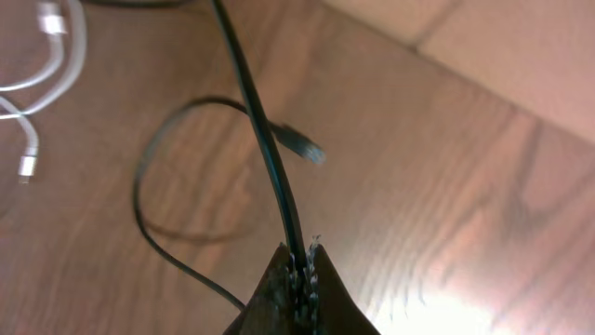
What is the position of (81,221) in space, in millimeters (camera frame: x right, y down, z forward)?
(-189, 48, 265)

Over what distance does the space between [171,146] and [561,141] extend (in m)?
0.339

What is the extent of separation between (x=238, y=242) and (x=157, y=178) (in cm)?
9.1

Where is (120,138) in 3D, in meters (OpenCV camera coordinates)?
(-0.155, -0.025, 0.267)

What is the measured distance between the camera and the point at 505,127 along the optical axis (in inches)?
10.19

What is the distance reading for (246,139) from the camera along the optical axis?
0.263 metres

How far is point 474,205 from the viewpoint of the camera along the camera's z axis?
0.257 meters

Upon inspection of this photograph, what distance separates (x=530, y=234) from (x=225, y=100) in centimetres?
28.7

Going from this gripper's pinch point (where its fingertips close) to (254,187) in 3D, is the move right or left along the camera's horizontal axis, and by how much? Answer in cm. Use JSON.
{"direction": "left", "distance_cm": 3.5}

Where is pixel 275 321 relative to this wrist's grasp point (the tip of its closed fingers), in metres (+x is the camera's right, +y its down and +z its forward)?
(-0.004, -0.004, -0.035)

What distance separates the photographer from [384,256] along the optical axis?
258 millimetres

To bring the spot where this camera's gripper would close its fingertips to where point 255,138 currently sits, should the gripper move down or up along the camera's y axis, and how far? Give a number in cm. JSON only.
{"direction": "up", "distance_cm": 5.9}

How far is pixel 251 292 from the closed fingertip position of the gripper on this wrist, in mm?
184

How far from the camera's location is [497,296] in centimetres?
25.4

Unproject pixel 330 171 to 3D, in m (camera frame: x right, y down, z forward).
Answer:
(0.031, 0.005, 0.261)

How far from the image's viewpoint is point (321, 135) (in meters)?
0.262

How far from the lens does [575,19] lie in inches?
10.12

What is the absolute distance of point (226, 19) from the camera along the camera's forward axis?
265 mm

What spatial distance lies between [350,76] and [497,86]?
12.8 centimetres

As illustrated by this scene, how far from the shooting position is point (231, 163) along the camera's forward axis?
26.3 cm

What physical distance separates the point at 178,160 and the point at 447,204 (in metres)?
0.237

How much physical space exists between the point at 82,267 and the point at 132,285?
0.048 metres
